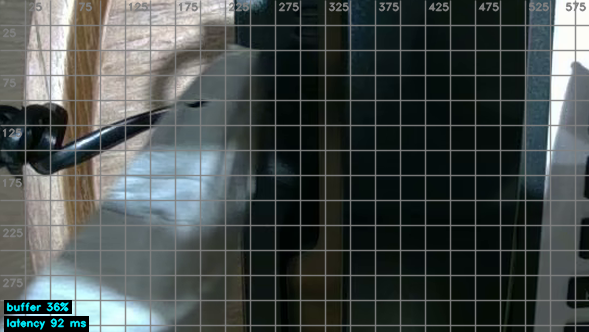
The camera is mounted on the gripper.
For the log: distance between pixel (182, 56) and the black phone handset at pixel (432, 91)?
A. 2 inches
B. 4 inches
B
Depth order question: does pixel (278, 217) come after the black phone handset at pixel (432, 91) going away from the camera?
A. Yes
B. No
A
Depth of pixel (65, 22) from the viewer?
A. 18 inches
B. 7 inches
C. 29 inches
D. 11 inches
B
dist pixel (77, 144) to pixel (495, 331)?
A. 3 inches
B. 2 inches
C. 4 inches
C
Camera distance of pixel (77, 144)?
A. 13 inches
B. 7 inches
B
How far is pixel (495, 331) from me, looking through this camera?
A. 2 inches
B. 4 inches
B
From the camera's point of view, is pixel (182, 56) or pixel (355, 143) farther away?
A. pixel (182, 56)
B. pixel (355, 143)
A
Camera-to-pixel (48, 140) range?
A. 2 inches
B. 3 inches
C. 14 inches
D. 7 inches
D
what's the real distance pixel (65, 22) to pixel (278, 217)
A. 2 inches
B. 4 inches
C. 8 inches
B
